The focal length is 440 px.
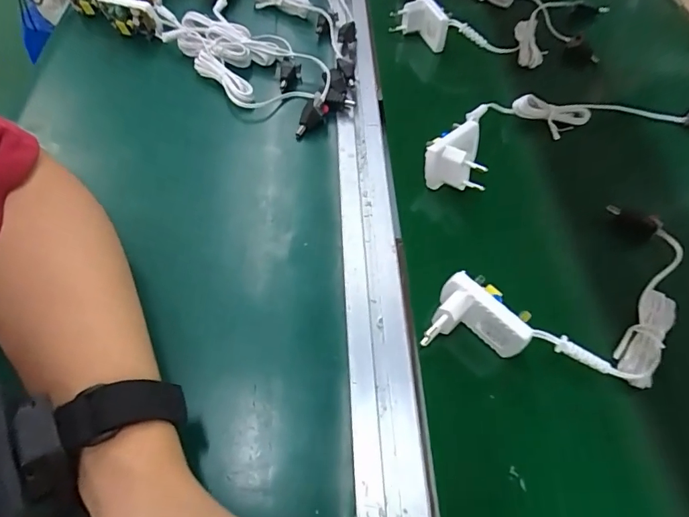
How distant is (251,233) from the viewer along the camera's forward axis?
335 millimetres

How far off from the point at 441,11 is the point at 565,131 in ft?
0.605

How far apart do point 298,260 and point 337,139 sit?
0.140 m

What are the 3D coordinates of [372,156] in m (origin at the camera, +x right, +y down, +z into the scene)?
(0.025, -0.092, 0.397)

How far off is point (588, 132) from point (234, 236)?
13.95 inches

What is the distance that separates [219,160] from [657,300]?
1.158 ft

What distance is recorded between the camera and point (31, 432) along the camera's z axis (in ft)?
0.607

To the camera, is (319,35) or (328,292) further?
(319,35)

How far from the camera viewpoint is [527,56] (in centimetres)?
48.8

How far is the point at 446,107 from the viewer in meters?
0.568

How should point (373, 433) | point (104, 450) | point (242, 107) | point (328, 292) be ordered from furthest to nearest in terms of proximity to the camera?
point (242, 107) → point (328, 292) → point (373, 433) → point (104, 450)

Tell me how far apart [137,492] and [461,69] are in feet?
1.642

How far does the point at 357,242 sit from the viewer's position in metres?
0.344

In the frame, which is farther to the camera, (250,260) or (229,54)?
(229,54)

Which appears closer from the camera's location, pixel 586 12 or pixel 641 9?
pixel 586 12

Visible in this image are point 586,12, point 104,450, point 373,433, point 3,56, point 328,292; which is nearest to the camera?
point 104,450

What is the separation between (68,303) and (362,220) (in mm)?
213

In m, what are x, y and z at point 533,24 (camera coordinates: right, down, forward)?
(0.214, -0.265, 0.509)

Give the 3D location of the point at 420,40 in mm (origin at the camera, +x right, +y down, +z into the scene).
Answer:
(87, -248, 507)

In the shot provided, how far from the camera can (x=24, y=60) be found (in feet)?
3.483

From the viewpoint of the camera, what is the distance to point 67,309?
0.790 feet

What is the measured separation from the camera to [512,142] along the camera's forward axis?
449mm

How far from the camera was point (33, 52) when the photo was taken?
109.1 centimetres
